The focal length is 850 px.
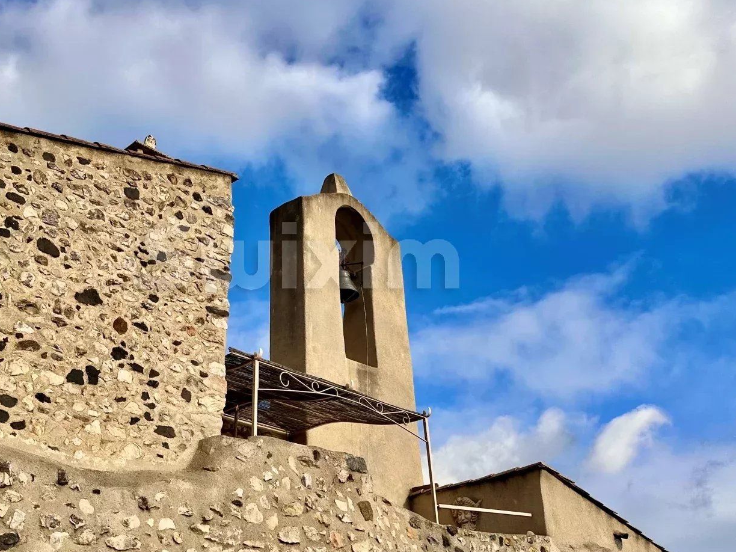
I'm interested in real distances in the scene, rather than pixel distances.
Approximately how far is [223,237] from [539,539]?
5.03 metres

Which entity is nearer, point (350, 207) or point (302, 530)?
point (302, 530)

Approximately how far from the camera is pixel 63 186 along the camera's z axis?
7.00m

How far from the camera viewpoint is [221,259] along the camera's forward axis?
782 cm

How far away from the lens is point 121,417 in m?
6.63

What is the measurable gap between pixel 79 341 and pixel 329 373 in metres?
4.48

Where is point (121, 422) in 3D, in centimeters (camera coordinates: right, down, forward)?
(-194, 115, 662)

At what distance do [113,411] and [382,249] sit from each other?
666 cm

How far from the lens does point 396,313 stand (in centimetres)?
1249

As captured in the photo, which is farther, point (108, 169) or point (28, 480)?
point (108, 169)

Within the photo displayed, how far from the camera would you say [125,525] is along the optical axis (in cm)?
599

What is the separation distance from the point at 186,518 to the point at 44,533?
1134mm

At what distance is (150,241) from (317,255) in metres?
4.07

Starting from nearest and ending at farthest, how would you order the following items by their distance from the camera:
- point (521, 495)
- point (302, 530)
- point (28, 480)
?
point (28, 480) → point (302, 530) → point (521, 495)

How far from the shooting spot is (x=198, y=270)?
763 centimetres

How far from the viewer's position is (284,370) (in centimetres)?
827

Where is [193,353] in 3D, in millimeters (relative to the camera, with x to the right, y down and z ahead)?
(-1511, 668, 7293)

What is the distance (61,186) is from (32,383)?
5.70 ft

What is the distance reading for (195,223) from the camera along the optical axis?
778 centimetres

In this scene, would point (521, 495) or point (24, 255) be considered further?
point (521, 495)

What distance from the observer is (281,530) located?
22.7 feet

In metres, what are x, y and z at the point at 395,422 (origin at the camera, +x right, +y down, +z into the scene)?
(0.30, 1.64, 9.66)

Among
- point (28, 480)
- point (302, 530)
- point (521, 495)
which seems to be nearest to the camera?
point (28, 480)
